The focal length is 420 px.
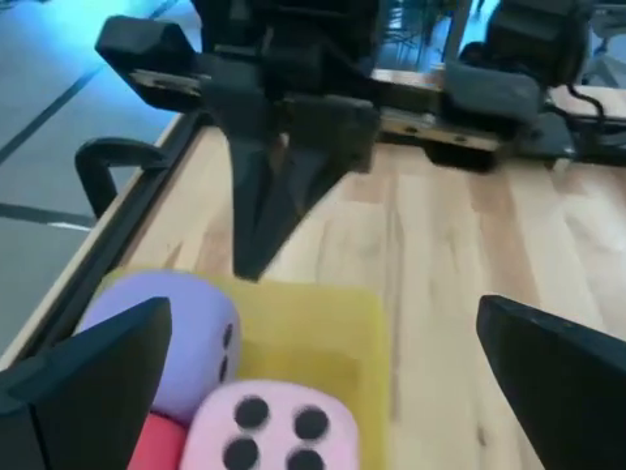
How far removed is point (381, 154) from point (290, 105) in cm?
33.3

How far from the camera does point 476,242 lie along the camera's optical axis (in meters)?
0.397

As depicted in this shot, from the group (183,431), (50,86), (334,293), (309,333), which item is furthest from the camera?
(50,86)

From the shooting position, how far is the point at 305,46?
16.5 centimetres

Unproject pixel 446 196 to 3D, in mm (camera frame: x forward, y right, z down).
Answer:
(440, 136, -39)

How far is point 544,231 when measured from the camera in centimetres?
40.8

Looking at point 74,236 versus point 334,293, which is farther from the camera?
point 74,236

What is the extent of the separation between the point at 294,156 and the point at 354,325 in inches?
7.72

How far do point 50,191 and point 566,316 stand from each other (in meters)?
1.917

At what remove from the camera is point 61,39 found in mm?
2783

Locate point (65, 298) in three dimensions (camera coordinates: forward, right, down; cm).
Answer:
(32.4, -19.6, 5.0)

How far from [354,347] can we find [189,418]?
0.451 ft

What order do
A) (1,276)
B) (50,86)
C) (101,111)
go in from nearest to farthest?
(1,276)
(101,111)
(50,86)

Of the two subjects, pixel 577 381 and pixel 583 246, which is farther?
pixel 583 246

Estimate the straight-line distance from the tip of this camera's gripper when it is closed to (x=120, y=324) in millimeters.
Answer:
51

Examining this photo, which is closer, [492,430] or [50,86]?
[492,430]

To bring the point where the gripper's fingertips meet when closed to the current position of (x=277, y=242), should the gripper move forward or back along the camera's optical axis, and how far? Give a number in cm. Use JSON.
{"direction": "forward", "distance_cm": 6.3}

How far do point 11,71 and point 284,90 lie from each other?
3.071m

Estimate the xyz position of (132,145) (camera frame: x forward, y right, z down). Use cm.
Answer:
(42.0, -18.3, -9.1)

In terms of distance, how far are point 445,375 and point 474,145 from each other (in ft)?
0.625

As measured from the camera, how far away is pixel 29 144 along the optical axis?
6.429ft

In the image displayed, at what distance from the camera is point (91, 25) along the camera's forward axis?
9.829ft

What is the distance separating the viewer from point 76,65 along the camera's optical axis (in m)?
2.532

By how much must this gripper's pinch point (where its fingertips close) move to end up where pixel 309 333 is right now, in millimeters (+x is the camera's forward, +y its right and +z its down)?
(216, -7, 56)

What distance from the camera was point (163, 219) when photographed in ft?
1.338

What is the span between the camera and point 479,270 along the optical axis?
1.226 feet

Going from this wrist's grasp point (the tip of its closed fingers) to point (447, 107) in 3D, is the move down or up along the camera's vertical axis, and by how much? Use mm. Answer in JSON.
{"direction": "up", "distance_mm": 71}
